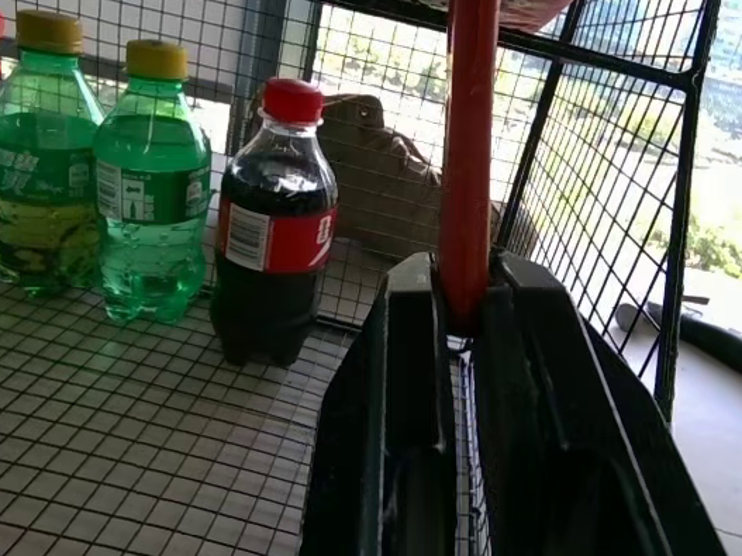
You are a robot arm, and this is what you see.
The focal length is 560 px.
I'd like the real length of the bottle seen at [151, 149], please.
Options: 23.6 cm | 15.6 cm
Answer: 15.6 cm
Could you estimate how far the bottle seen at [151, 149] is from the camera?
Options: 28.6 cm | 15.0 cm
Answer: 28.6 cm
